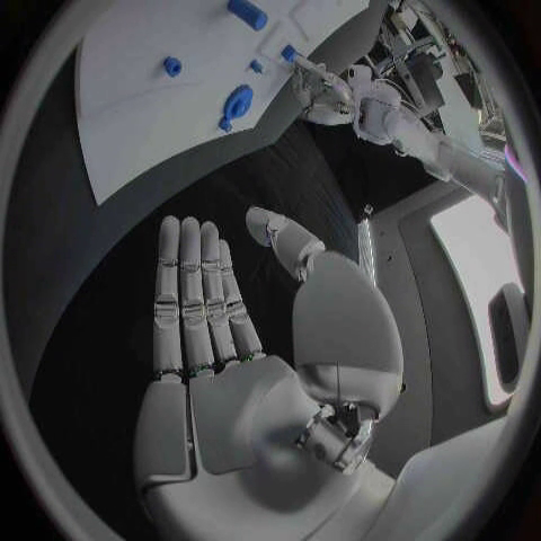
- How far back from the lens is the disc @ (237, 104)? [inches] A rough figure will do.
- The disc @ (237, 104) sits about 8 in away.
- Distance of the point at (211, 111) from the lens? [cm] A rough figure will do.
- It's about 18 cm away.
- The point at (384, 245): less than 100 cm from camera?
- no
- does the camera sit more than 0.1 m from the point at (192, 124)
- yes
